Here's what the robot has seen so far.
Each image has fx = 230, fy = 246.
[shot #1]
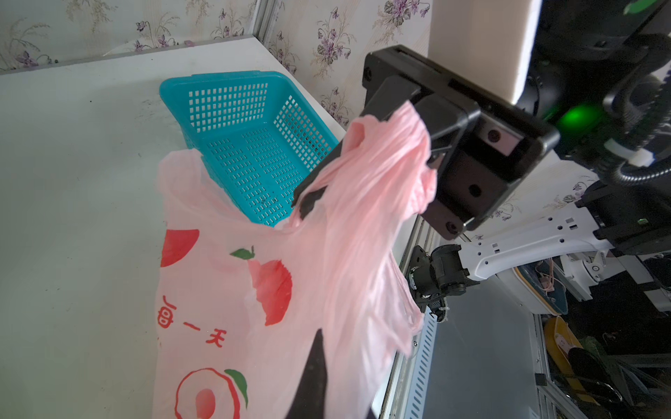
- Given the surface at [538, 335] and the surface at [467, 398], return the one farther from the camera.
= surface at [538, 335]
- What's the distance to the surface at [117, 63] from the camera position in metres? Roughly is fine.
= 0.44
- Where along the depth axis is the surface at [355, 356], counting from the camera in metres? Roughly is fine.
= 0.07
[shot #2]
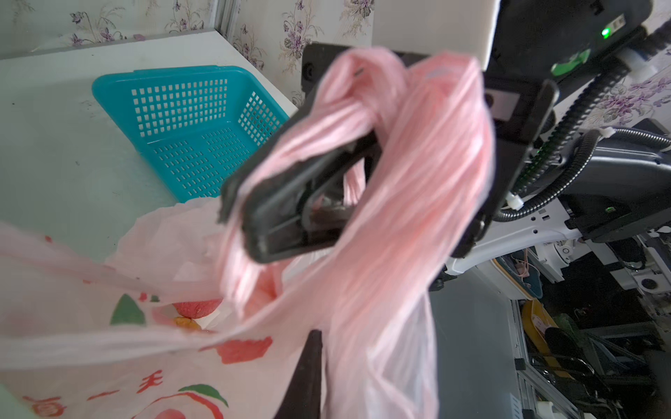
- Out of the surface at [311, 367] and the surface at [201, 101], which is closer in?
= surface at [311, 367]
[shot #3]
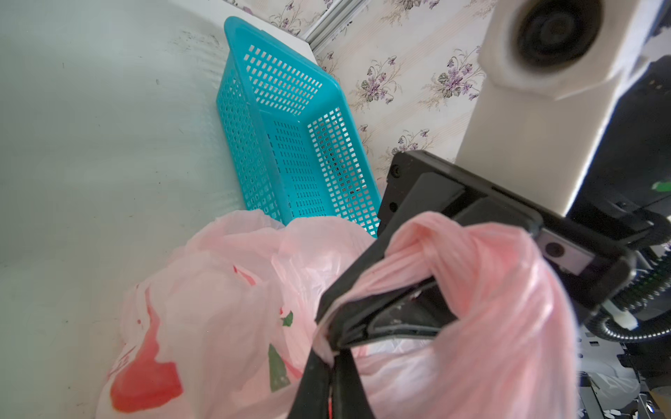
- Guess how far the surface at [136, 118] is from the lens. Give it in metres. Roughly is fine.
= 0.26
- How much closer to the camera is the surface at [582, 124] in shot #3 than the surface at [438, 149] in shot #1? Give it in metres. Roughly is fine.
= 0.03
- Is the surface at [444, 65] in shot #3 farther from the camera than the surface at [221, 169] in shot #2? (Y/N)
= Y
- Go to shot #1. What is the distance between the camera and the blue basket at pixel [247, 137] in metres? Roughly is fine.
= 0.52
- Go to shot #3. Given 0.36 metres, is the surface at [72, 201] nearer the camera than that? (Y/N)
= Y
